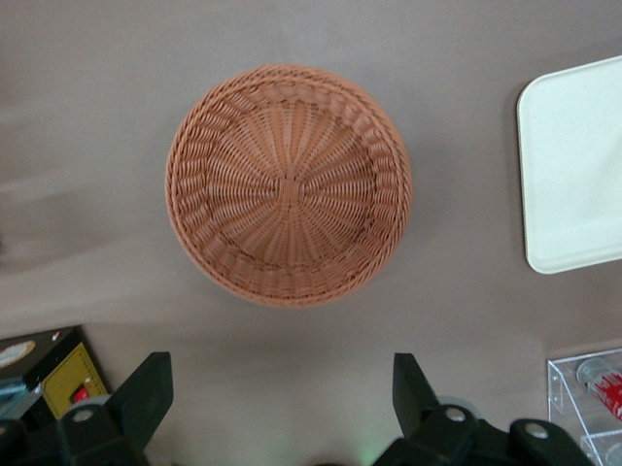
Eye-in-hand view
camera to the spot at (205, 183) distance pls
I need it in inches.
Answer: 19.0in or so.
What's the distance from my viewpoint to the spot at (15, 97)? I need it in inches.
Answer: Looks like 18.2in.
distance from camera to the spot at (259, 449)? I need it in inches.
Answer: Approximately 25.7in.
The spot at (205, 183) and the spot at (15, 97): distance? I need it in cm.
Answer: Around 25.2cm, point to point.
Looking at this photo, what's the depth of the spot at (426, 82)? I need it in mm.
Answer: Maybe 455mm.
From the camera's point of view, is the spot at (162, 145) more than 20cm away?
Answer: Yes.
